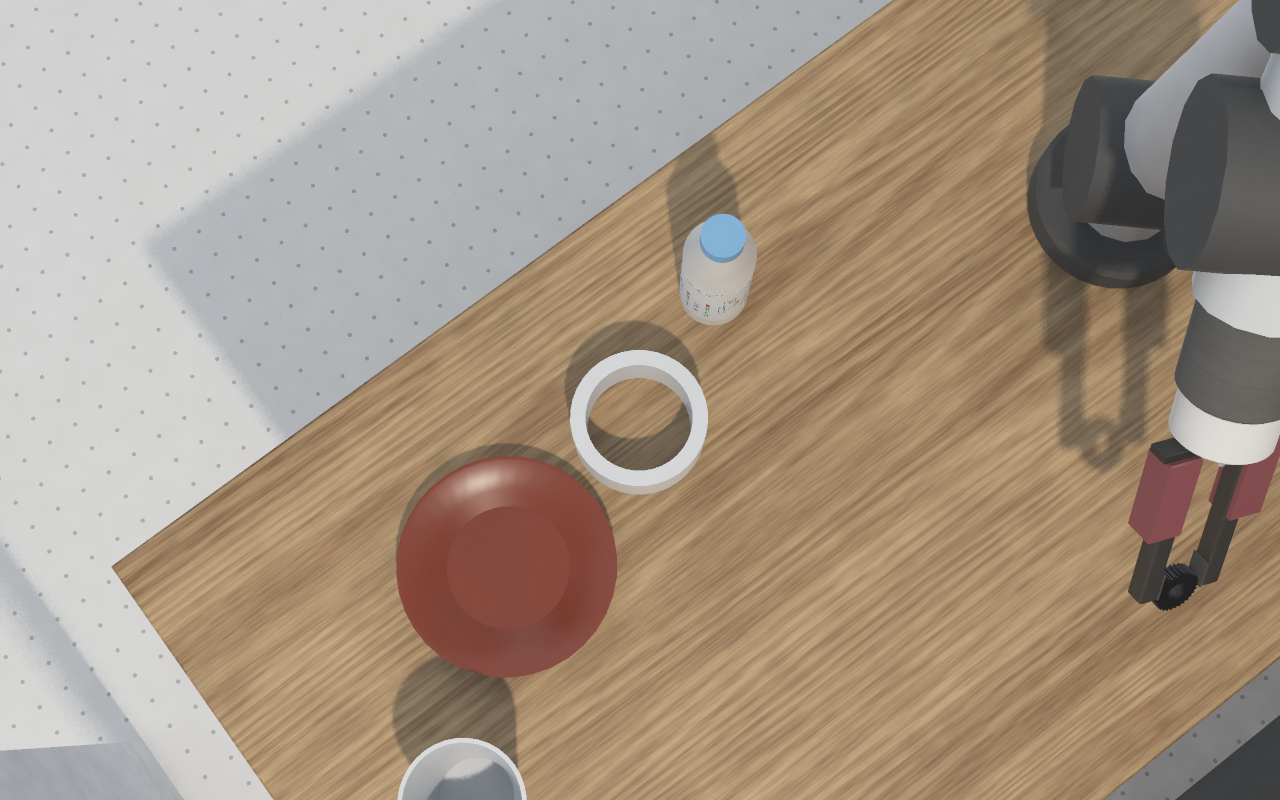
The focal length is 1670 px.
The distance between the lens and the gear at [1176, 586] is 1.0 metres.
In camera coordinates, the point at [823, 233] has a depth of 1.3 metres.
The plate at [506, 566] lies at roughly 1.2 metres from the camera.
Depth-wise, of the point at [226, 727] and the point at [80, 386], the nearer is the point at [226, 727].
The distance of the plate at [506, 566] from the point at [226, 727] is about 0.2 metres.
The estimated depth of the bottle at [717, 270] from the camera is 1.1 metres.
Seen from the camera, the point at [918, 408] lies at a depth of 1.2 metres.
